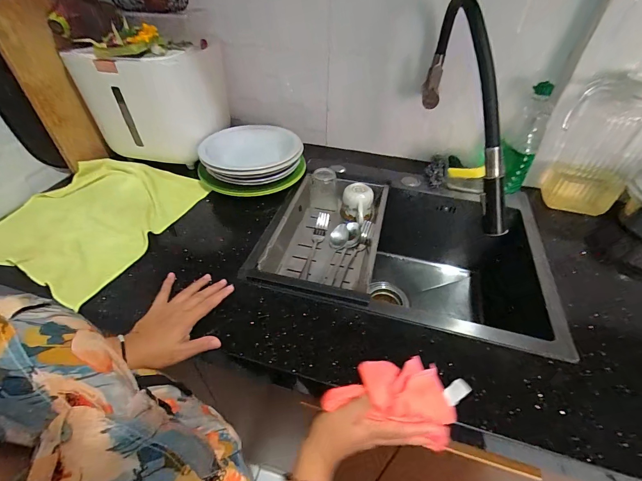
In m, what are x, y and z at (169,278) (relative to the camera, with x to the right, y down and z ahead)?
(-0.236, 0.059, 0.496)

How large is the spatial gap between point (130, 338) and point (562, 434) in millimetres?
546

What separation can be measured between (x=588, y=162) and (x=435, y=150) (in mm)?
301

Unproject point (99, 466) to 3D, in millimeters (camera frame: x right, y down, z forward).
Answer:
(-126, 128, 180)

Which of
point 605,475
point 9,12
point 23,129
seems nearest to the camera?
point 605,475

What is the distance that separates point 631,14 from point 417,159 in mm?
423

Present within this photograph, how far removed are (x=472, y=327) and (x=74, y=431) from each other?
466mm

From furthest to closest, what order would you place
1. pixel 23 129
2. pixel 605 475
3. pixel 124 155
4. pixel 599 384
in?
pixel 124 155 → pixel 23 129 → pixel 599 384 → pixel 605 475

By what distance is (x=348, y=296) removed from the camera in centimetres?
50.2

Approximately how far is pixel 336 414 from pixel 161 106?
64.7cm

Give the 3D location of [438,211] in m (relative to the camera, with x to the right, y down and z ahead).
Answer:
(0.271, -0.067, 0.731)

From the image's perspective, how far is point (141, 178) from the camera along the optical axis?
0.721m

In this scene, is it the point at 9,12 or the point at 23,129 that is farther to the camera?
the point at 23,129

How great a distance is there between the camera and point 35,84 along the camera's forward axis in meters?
0.599

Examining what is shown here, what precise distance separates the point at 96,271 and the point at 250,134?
16.82 inches

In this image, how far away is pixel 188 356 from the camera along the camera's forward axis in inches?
16.88

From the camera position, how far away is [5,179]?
0.609 meters

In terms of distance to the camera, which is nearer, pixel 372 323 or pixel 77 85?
pixel 372 323

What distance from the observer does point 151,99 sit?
2.072 ft

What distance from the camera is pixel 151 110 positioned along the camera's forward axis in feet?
2.117

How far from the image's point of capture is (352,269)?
0.614m

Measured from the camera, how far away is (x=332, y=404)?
38.8 cm
